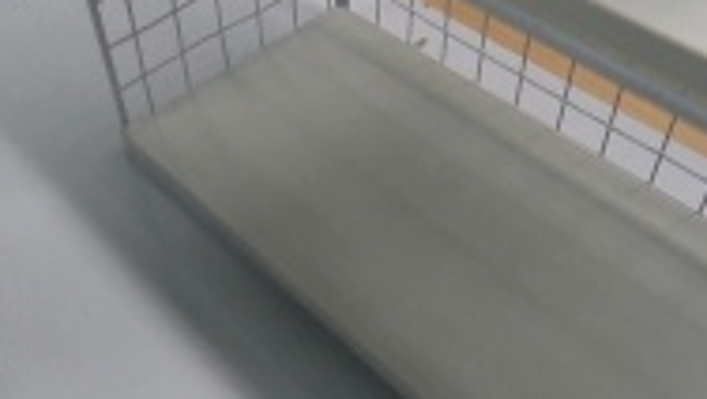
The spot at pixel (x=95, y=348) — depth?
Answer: 0.343 m
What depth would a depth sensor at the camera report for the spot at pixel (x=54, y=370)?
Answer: 0.336 m
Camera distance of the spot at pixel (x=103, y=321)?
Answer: 0.351 m
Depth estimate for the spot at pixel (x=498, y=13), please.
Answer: 0.176 m
